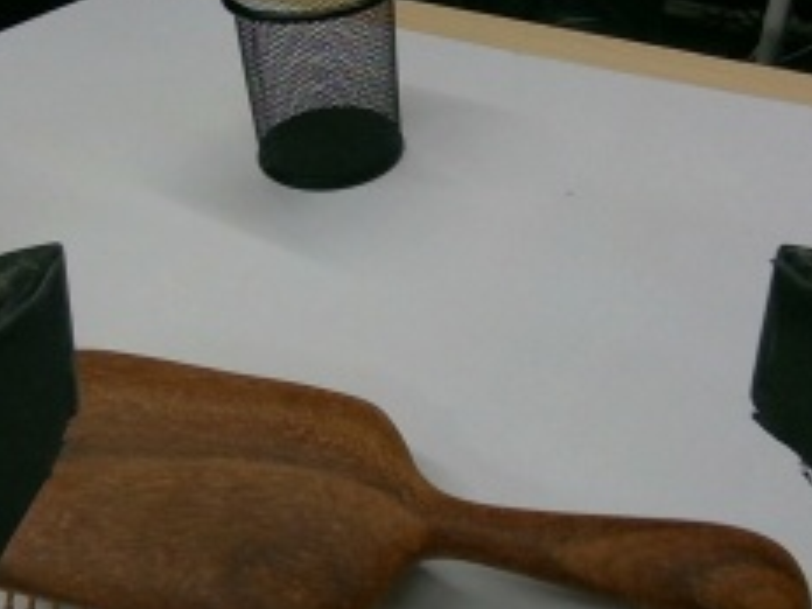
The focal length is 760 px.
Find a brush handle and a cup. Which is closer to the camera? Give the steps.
Brush handle: pixel (708, 575), depth ≈ 19.8 cm
Cup: pixel (344, 50), depth ≈ 36.1 cm
Depths: 19.8 < 36.1
Answer: brush handle
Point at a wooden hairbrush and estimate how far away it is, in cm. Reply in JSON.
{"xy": [236, 516], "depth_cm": 20.6}
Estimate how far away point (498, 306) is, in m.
0.32
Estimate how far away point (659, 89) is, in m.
0.46
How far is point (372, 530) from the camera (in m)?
0.20
